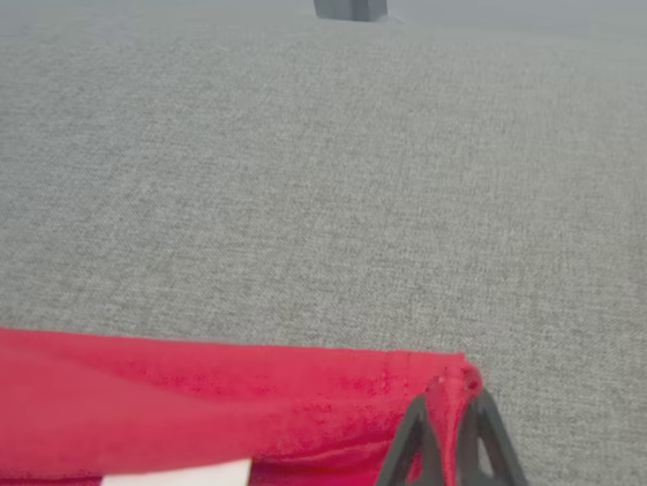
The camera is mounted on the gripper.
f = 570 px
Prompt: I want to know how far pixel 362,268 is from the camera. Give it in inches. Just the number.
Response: 6.3

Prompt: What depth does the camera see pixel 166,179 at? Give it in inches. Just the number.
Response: 7.9

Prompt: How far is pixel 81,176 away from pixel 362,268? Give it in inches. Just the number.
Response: 4.0

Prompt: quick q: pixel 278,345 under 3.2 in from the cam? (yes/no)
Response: No.

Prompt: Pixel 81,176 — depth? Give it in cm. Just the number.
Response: 20.7

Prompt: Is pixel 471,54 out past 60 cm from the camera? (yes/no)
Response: No.

